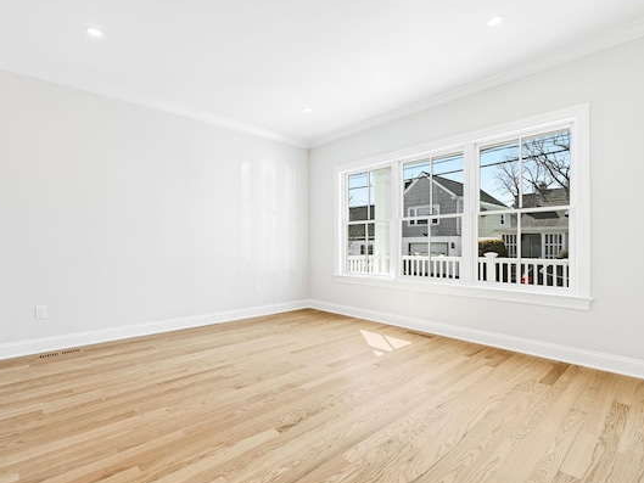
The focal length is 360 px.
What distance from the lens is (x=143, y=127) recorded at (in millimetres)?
4062

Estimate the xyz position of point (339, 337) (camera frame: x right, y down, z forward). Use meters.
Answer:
(0.19, 1.08, 4.00)

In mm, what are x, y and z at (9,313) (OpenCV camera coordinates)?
(-2900, 666, 3213)

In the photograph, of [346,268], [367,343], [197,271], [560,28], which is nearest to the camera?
[560,28]

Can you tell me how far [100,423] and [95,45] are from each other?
298 cm

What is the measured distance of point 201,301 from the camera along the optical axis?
4.56 m

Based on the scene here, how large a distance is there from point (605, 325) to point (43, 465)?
394 cm

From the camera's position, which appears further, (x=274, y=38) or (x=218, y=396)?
(x=274, y=38)

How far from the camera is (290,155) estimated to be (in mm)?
5646

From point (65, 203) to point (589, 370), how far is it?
16.6 feet

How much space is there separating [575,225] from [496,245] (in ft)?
2.49

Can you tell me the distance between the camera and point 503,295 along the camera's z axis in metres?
3.63

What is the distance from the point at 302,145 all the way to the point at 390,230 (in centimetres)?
208

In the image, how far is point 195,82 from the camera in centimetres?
371

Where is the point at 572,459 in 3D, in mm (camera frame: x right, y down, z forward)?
(1227, 1069, 1780)

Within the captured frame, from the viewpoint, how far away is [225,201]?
481 cm

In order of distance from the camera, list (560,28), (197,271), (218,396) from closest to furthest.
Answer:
(218,396) < (560,28) < (197,271)

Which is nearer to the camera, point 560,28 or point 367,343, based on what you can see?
point 560,28

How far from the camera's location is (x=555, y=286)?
3.44 meters

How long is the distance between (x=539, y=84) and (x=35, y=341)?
5.37 m

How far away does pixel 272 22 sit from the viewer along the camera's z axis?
275cm

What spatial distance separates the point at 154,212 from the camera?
415 cm

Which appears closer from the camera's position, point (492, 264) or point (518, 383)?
point (518, 383)
